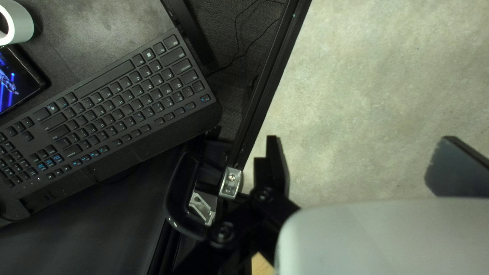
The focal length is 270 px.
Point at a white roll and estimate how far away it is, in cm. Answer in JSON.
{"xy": [21, 34], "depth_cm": 39.6}
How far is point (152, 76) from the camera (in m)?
0.432
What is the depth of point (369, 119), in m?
0.296
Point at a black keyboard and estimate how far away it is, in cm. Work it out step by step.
Pixel: (148, 90)
Opposite edges: (76, 83), (114, 151)
Size in pixels = √((114 − 76)² + (151 − 83)²) = 78 px
Physical size ≈ 12.6 cm
Distance = focal length × physical size ÷ size in pixels = 270 × 12.6 ÷ 78 = 43.6 cm
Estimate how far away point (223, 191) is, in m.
0.311
